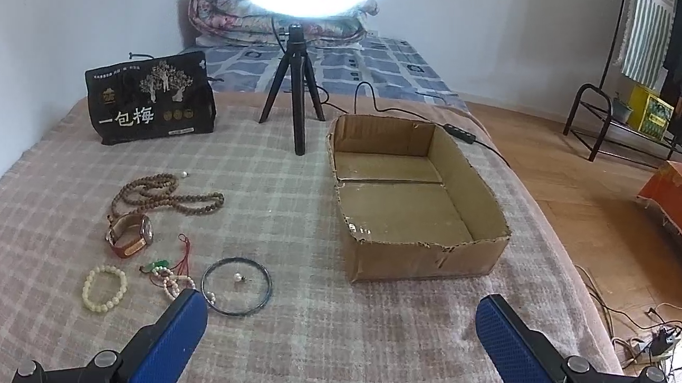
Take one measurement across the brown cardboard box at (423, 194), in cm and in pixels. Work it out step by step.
Physical span: about 18.9 cm
Edge pixels: (338, 198), (491, 191)
Span in the image = sqrt((491 - 338)^2 + (198 - 191)^2) = 153 px
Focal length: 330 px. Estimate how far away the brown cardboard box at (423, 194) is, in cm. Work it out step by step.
Depth = focal length * physical span / span in the image = 330 * 18.9 / 153 = 40.8 cm
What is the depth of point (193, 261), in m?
0.312
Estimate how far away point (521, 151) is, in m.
1.365
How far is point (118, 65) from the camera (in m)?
0.422
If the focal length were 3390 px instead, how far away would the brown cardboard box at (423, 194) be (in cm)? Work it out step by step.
Depth = focal length * physical span / span in the image = 3390 * 18.9 / 153 = 418.8 cm
